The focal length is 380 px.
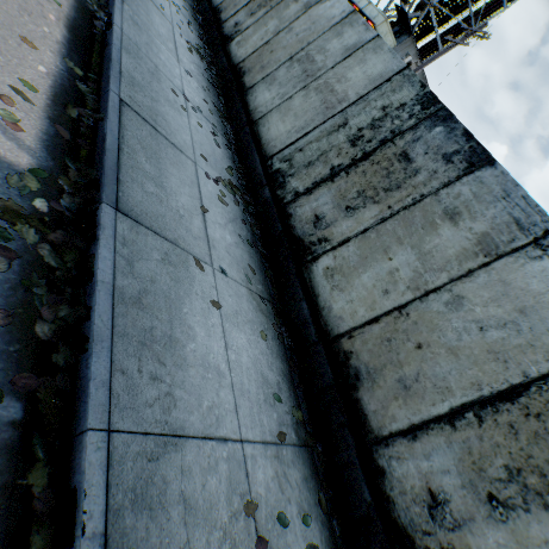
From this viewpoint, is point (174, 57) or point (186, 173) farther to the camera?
point (174, 57)

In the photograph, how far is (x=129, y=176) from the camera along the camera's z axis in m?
3.77

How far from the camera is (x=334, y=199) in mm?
5773

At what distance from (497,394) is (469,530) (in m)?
1.20

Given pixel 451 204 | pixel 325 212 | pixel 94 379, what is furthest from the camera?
pixel 325 212

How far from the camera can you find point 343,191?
18.8ft

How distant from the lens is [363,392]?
4.53 m

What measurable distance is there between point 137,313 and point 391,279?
123 inches

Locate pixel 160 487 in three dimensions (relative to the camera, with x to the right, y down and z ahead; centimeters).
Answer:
(-70, 129, 251)

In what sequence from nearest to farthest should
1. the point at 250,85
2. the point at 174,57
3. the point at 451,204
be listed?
the point at 451,204 → the point at 174,57 → the point at 250,85

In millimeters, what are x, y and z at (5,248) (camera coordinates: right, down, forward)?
(-1751, -185, 2523)

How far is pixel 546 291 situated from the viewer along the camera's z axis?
12.8 feet

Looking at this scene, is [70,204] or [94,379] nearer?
[94,379]

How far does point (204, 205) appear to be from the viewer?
4980mm

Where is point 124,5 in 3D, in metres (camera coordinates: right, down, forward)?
(-2.50, -4.50, 5.97)

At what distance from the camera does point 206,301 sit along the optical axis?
394 centimetres

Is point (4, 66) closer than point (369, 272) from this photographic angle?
Yes

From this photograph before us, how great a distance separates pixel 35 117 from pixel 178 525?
3380mm

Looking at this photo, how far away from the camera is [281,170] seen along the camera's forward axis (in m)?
6.62

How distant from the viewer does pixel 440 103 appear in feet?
17.7

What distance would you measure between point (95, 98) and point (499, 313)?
5.06 m

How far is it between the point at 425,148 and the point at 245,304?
336 centimetres

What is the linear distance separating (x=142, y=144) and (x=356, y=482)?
4.37 metres
